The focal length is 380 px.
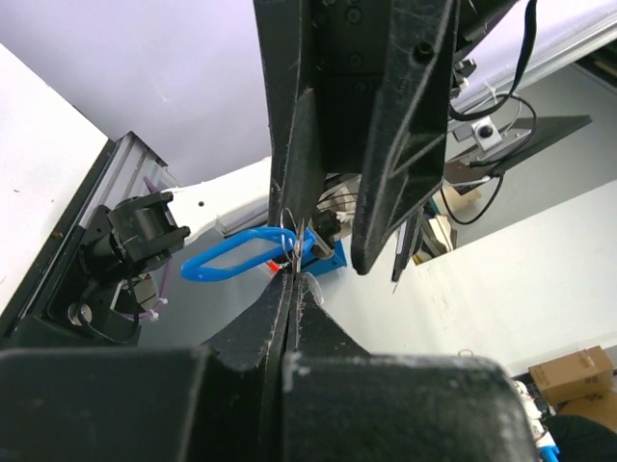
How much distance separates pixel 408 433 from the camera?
0.029 meters

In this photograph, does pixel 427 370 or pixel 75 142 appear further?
pixel 75 142

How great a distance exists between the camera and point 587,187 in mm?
2444

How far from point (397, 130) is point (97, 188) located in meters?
0.561

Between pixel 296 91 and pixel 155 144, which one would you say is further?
pixel 155 144

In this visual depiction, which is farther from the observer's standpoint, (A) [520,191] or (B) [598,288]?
(A) [520,191]

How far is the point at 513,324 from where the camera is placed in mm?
2097

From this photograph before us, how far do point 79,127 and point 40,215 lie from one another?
19.4 centimetres

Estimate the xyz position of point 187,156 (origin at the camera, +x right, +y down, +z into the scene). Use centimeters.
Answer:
(-23.5, -15.6, 74.9)

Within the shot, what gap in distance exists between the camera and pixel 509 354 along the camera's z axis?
202.3cm

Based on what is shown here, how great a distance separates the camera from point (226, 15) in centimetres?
58.4

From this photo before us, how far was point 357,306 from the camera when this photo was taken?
267.6 centimetres

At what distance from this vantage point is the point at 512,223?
2.552m

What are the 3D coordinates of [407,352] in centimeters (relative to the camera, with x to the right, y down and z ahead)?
(61.4, 71.5, 230.0)

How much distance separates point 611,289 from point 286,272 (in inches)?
96.27

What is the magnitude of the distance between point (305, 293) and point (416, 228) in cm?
62.0

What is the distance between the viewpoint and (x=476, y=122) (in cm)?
68.9

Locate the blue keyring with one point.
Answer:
(231, 256)
